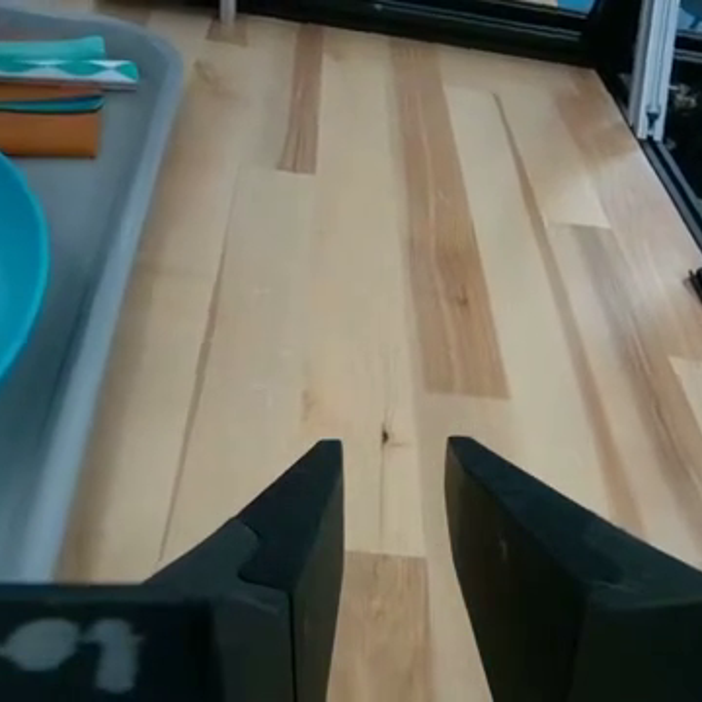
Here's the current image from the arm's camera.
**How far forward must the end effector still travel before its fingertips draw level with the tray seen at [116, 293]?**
Around 0.150 m forward.

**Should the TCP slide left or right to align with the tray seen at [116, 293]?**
Left, I think.

